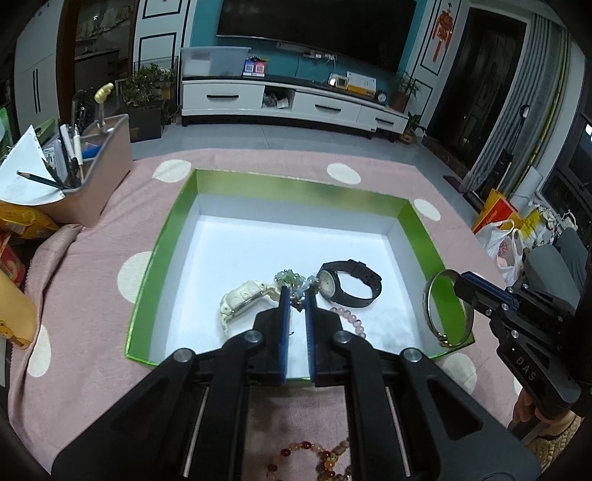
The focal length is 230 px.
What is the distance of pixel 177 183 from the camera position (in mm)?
317

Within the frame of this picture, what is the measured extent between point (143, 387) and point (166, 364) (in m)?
0.013

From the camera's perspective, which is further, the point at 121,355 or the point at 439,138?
the point at 439,138

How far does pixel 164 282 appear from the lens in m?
0.169

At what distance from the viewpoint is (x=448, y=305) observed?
0.189 metres

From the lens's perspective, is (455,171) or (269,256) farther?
(455,171)

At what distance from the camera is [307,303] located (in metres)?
0.106

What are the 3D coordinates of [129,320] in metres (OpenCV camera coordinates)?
(-0.164, 0.085, 0.168)

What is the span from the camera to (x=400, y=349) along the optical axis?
205mm

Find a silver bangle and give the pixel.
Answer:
(446,309)

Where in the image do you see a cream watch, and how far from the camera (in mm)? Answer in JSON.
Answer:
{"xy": [242, 298], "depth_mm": 177}

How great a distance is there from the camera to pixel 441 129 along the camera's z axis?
2.285 meters

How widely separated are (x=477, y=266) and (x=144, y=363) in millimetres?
506

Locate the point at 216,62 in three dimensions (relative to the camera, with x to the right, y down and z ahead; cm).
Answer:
(-55.3, -119.4, 117.6)

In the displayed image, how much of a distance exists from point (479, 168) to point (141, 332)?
2.581m

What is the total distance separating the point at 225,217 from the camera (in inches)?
11.21

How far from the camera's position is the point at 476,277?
0.452 ft

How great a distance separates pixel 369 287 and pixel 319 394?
0.450 feet

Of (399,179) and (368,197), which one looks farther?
(399,179)
